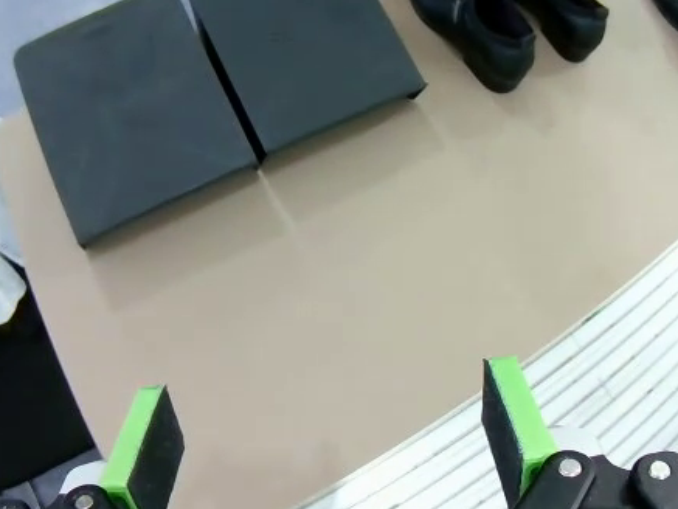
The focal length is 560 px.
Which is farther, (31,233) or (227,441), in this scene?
(31,233)

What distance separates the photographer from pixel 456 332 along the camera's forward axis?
616 millimetres

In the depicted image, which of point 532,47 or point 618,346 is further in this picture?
point 618,346

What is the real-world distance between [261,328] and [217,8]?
37.1cm

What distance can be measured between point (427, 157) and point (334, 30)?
192mm

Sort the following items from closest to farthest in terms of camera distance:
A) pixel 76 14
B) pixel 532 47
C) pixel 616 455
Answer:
pixel 532 47 → pixel 616 455 → pixel 76 14

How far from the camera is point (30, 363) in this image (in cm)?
103.0

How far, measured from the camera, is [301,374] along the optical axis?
58.8 cm

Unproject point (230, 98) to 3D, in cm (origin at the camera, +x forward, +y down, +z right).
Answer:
(62.2, -17.8, -12.4)

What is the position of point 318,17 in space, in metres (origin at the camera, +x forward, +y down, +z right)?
(0.630, -0.281, -0.023)

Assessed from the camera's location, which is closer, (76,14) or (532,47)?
(532,47)

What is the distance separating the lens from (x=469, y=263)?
0.644m

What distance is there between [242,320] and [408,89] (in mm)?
327

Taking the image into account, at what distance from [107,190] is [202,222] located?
0.389 feet

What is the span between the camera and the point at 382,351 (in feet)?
1.978

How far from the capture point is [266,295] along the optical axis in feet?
2.009

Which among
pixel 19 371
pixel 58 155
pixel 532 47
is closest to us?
pixel 58 155

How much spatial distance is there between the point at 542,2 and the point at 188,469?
0.760 metres

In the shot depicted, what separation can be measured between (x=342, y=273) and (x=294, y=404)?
15.3 centimetres

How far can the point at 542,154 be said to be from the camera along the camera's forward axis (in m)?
0.700

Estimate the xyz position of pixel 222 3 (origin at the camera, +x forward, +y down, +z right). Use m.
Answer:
(0.608, -0.294, -0.136)

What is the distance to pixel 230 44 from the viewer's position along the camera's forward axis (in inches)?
23.81

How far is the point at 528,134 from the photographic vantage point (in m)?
0.709
